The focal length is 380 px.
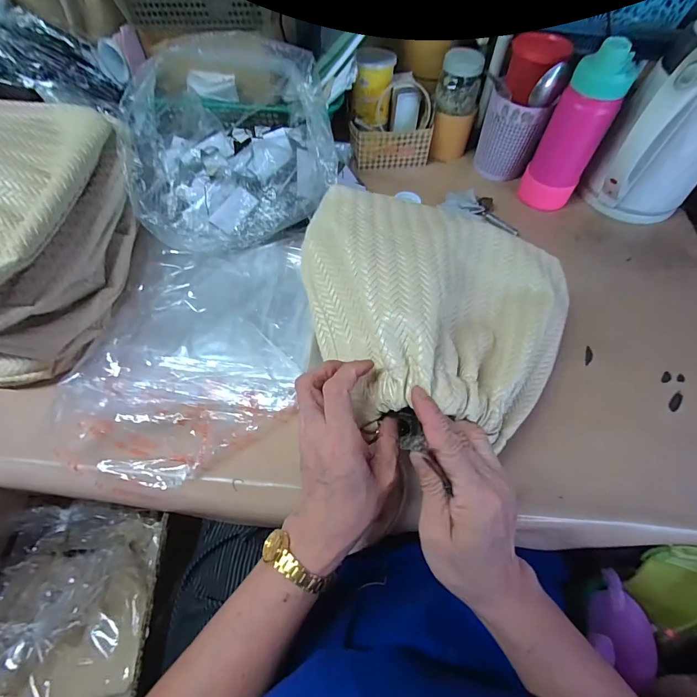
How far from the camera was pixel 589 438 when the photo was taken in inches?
16.20

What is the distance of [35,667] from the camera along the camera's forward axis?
23.48 inches

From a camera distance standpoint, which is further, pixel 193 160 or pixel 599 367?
pixel 193 160

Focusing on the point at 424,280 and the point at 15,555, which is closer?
the point at 424,280

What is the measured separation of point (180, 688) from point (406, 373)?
271 millimetres

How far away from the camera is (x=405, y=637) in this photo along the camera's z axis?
0.320 meters

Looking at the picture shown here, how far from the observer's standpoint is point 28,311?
33.1 cm

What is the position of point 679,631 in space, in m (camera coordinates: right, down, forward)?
(0.374, 0.320, 0.426)

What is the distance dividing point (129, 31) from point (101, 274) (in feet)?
1.364

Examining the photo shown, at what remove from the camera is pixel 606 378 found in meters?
0.438

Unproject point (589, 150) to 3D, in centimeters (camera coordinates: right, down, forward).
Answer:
(33.3, -27.4, 52.1)

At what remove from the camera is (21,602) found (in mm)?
655

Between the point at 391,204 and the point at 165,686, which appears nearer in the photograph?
the point at 165,686

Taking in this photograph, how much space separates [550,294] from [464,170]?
0.391 metres

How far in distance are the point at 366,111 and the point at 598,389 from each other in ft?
1.807

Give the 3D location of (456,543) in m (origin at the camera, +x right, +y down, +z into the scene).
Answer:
(0.070, 0.126, 0.243)

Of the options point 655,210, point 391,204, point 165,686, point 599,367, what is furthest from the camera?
point 655,210

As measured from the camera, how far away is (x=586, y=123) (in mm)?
493

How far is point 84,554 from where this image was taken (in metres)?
0.671

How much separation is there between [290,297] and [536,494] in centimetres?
35.6

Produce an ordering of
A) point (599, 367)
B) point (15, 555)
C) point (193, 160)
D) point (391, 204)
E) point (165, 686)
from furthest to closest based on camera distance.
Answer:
point (15, 555) > point (193, 160) > point (599, 367) > point (391, 204) > point (165, 686)

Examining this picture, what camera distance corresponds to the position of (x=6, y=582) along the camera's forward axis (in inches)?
25.52

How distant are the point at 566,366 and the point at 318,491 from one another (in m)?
0.340
